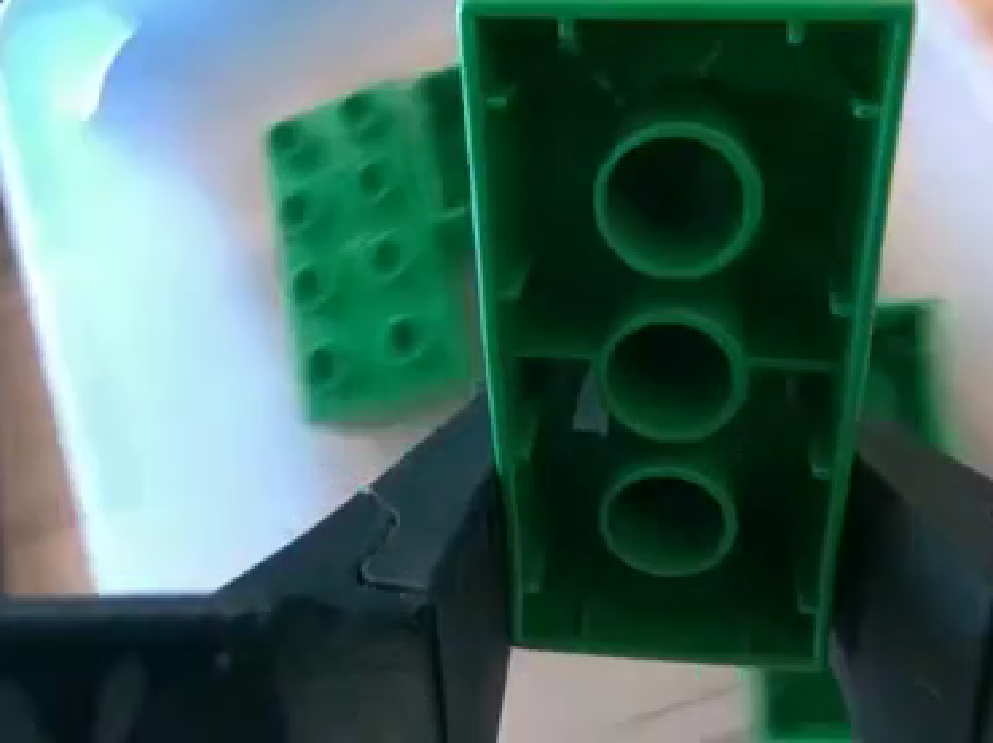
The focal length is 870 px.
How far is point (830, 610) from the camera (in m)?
0.084
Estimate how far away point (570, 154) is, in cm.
7.7
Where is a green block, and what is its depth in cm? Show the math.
Position in the image: (683, 95)
Endpoints: (481, 317), (868, 317)
Size in the image = 868 - 481 = 387 px
Physical size ≈ 3.3 cm
Distance = focal length * physical size / size in the image = 870 * 3.3 / 387 = 7.4 cm
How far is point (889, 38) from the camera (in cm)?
6.5
